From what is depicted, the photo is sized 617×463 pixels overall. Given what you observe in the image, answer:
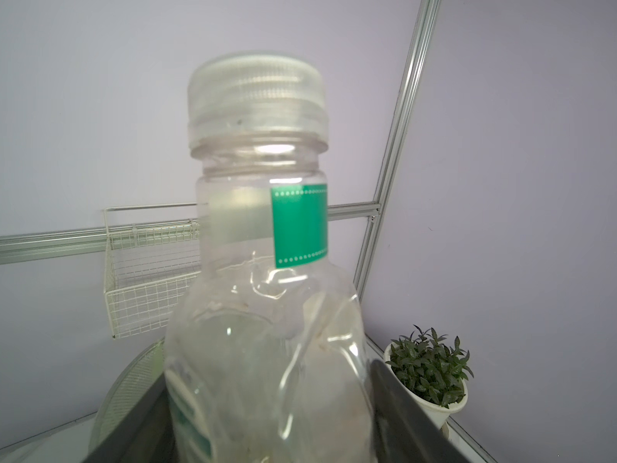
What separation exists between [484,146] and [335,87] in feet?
1.138

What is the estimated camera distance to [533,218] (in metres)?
0.567

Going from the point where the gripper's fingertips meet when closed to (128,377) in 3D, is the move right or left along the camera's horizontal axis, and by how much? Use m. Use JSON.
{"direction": "left", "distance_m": 0.232}

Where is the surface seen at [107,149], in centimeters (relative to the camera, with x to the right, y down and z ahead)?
(-31.8, -12.1, 37.4)

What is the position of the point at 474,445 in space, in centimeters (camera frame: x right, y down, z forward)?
(37.8, 46.2, 66.0)

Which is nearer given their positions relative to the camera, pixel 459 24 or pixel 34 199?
pixel 34 199

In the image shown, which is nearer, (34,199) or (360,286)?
(34,199)

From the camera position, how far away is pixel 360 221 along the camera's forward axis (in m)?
0.824

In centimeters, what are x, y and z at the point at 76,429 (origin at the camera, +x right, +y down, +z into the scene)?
(-47.4, 38.0, 48.3)

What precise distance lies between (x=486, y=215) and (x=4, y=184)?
0.877 m

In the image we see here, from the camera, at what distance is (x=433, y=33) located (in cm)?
65.7

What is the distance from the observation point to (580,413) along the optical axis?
0.556 m

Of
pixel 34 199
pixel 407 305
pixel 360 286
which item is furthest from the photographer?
pixel 360 286

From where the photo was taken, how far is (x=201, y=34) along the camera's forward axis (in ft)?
1.300

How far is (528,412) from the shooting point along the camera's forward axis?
2.024 feet

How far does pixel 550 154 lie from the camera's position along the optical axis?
1.754ft

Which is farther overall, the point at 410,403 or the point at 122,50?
the point at 122,50

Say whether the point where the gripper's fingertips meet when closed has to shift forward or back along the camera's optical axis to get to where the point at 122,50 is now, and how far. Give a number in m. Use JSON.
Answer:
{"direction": "forward", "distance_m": 0.250}

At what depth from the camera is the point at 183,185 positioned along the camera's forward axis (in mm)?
465

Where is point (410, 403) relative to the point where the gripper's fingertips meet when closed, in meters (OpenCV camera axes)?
(0.040, -0.005, -0.017)

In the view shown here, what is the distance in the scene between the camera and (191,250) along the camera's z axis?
0.522 metres

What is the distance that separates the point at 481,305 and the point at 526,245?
0.160 meters

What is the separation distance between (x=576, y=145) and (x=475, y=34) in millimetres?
291

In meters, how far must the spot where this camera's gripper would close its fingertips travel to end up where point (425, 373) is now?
0.595

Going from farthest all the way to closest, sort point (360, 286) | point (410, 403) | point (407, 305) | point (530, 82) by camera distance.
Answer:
point (360, 286)
point (407, 305)
point (530, 82)
point (410, 403)

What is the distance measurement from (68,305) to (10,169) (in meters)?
0.236

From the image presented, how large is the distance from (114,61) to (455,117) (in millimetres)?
691
